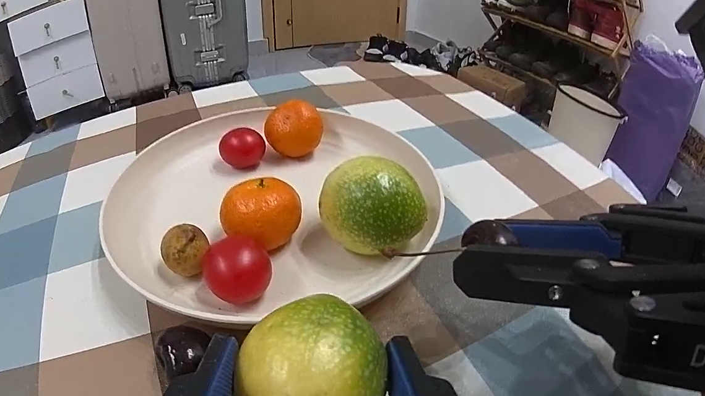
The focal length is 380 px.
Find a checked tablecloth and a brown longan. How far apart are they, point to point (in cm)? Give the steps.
Checked tablecloth: pixel (11, 289), depth ≈ 21.5 cm
Brown longan: pixel (184, 249), depth ≈ 20.5 cm
Gap across the image ≈ 15.3 cm
Depth gap = 21.5 - 20.5 = 1.0 cm
Total distance = √(gap across the image² + depth gap²) = √(15.3² + 1.0²) = 15.3 cm
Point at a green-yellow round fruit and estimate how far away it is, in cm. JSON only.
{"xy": [312, 376], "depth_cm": 10.6}
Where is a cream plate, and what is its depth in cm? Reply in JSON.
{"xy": [135, 202], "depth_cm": 25.8}
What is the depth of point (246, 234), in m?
0.22
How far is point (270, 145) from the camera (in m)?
0.31
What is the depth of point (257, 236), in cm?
22.0
